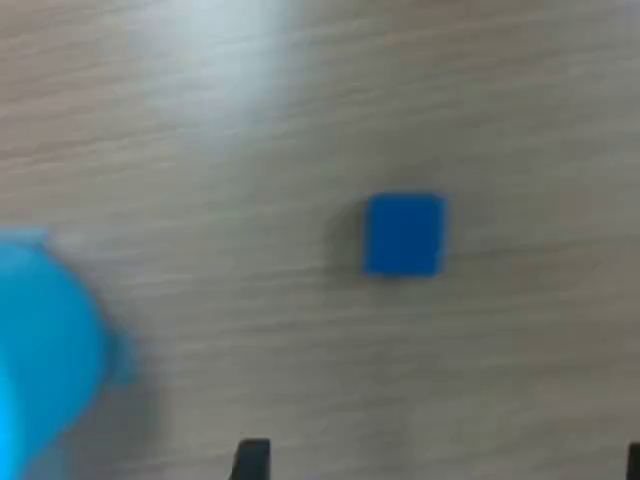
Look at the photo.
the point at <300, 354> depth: 0.245m
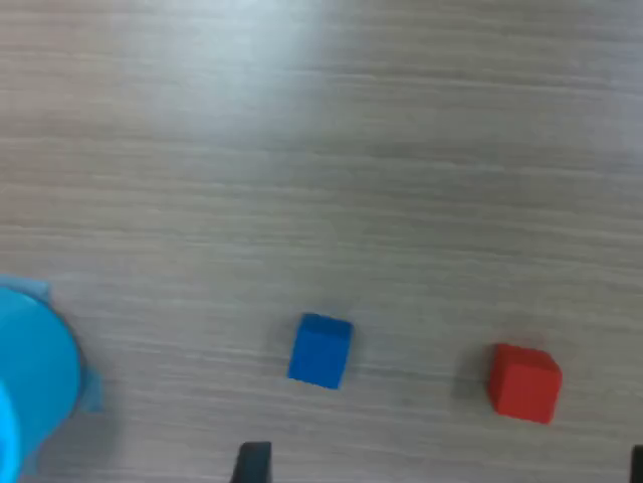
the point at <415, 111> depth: 0.282m
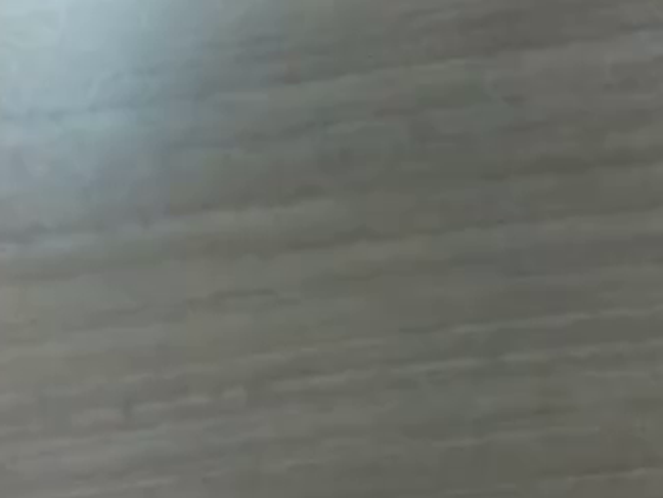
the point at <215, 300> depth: 0.181m
